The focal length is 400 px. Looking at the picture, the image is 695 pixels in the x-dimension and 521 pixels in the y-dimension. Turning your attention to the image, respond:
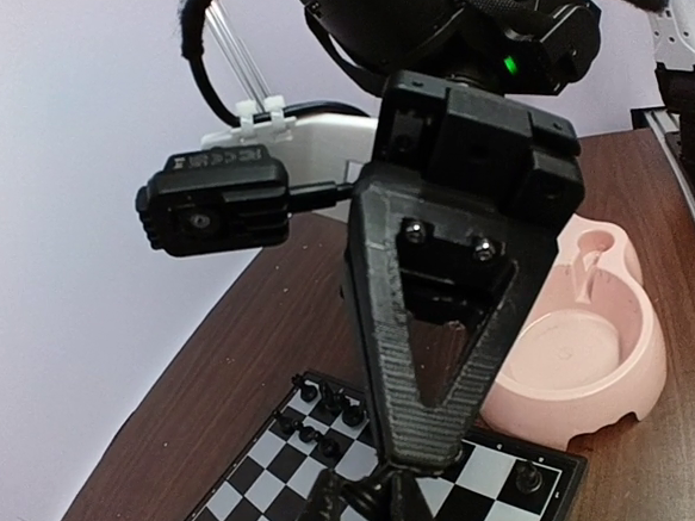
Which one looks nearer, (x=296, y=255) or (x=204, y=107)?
(x=296, y=255)

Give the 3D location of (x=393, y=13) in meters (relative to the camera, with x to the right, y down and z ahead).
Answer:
(0.018, -0.104, 0.147)

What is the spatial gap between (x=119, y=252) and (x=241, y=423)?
1.175 ft

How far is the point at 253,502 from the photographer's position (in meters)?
0.29

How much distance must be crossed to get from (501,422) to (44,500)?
618 mm

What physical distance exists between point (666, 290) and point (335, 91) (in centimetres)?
69.7

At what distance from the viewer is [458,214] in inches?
4.57

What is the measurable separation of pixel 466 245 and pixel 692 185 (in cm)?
43.1

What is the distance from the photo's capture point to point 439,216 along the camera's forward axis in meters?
0.12

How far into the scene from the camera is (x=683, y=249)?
29.5 centimetres

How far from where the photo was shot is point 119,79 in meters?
0.59

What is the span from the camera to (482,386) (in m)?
0.10

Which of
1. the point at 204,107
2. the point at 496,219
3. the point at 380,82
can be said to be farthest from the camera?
the point at 204,107

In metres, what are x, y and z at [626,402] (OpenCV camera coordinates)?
(0.179, 0.089, 0.203)

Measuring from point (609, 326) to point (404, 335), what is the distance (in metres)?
0.26

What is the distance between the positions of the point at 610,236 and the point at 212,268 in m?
0.63

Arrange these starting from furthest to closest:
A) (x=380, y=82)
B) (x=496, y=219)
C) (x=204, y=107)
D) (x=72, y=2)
(x=204, y=107)
(x=72, y=2)
(x=380, y=82)
(x=496, y=219)

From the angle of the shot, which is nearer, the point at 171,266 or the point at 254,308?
the point at 254,308

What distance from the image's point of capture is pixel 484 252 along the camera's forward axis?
0.367 feet

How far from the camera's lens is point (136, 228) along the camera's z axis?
60.3 centimetres

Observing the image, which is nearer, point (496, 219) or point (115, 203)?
point (496, 219)

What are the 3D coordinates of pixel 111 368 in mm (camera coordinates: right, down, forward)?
(-368, 163, 534)

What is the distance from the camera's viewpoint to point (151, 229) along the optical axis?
131 millimetres
